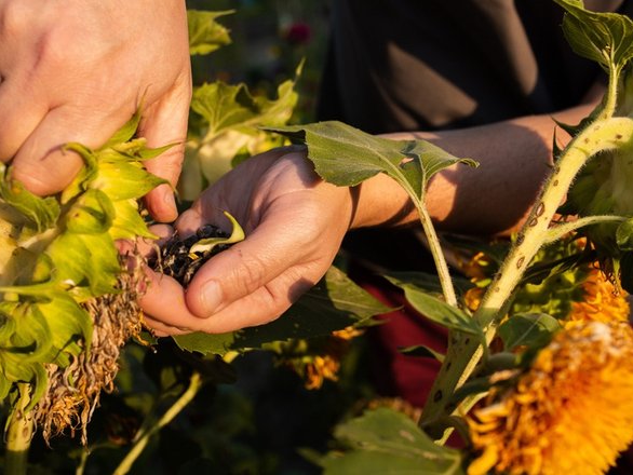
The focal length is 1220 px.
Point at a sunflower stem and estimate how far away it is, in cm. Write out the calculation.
Location: (517, 266)
Edge pixels: (423, 428), (602, 113)
Size in pixels = √((602 − 423)² + (428 − 113)²) = 362 px
Real size ≈ 20.3 cm
Distance = focal length × real size / size in pixels = 1220 × 20.3 / 362 = 68.4 cm
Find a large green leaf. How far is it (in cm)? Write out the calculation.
Location: (298, 317)
Edge pixels: (179, 345), (372, 296)
Size in pixels = √((372 − 179)² + (345 − 296)²) = 199 px
Real size ≈ 13.0 cm
Distance = focal length × real size / size in pixels = 1220 × 13.0 / 199 = 79.7 cm
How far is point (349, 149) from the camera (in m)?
0.731
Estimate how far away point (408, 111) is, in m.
1.107
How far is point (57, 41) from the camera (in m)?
0.678
